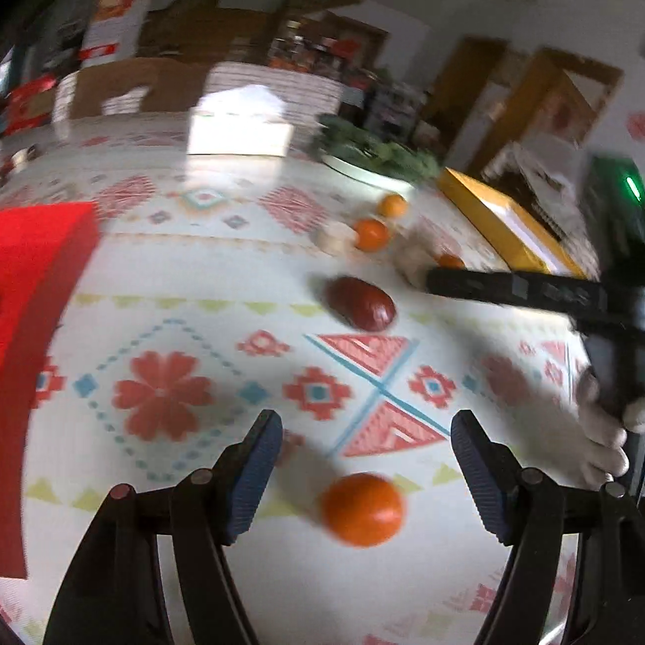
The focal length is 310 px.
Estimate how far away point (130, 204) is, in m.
0.197
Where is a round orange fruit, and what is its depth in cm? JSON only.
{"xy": [362, 507], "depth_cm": 10.3}
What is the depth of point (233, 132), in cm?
29.7
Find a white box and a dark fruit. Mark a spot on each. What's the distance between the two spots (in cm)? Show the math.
White box: at (213, 133), depth ≈ 28.1 cm
Dark fruit: at (364, 305), depth ≈ 18.8 cm
Gap in the image plane ≈ 29.8 cm
Depth gap = 28.1 - 18.8 = 9.3 cm
Total distance = sqrt(gap in the image plane^2 + depth gap^2) = sqrt(29.8^2 + 9.3^2) = 31.2 cm
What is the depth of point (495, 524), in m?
0.068
